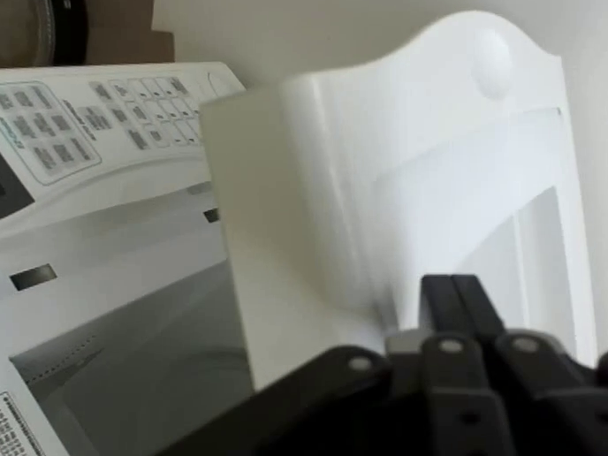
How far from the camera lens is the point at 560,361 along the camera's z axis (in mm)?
120

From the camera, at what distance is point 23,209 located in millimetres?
315

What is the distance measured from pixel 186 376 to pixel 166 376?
0.71 inches

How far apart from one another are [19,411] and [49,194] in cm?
10.5

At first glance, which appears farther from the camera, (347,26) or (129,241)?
(347,26)

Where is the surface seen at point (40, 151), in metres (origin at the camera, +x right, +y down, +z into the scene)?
(-0.136, -0.039, 0.341)

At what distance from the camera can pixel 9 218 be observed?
0.307m

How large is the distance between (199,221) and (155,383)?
8.16 inches

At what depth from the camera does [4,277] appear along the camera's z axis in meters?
0.323

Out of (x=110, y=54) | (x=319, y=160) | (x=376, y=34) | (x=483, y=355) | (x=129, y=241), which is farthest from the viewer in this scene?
(x=110, y=54)

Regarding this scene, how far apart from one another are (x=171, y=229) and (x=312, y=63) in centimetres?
18.8

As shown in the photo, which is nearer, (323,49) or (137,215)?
(137,215)

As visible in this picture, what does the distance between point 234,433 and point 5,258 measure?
262 mm

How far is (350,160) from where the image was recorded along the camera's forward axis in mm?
183

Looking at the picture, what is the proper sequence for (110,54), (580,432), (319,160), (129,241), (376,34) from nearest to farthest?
(580,432), (319,160), (129,241), (376,34), (110,54)

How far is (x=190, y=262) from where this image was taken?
0.405 m

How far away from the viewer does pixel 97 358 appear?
0.541m

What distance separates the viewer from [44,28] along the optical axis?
0.592 metres

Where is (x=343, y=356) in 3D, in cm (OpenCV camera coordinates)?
(0.7, 2.4, 12.0)

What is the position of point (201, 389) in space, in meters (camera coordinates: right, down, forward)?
(-0.088, 0.139, 0.556)

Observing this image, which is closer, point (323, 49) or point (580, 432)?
point (580, 432)

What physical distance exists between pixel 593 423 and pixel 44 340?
0.286 meters

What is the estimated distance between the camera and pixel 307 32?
506mm
